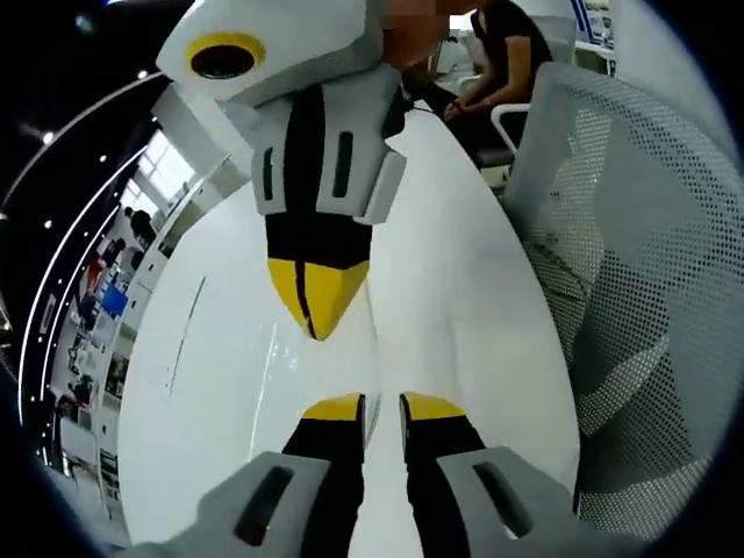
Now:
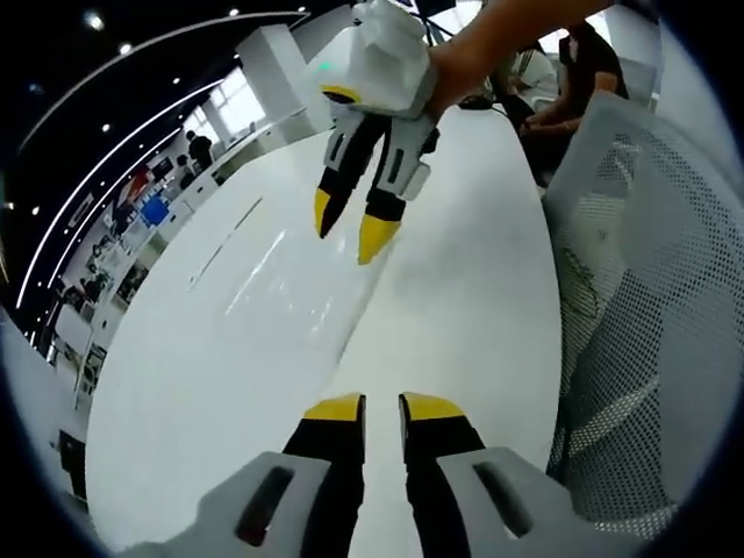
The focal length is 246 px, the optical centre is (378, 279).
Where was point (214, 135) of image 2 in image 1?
[151, 205]
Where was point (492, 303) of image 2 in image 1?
[484, 356]
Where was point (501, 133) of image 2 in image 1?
[433, 131]
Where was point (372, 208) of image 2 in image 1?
moved
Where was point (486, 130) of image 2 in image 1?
[417, 133]
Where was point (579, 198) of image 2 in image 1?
[545, 187]
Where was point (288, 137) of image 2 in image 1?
[222, 191]
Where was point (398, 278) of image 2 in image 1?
[370, 353]
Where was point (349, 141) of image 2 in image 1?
moved
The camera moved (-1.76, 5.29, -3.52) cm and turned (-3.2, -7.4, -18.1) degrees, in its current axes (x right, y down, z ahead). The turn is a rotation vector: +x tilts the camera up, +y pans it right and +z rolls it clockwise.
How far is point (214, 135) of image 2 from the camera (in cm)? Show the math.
Same point in image 1: (151, 205)
Lens distortion: too large to triangulate
Estimated depth ≈ 456.2 cm
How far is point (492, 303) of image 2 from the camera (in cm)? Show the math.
Same point in image 1: (484, 356)
Lens distortion: too large to triangulate
Estimated depth ≈ 19.5 cm
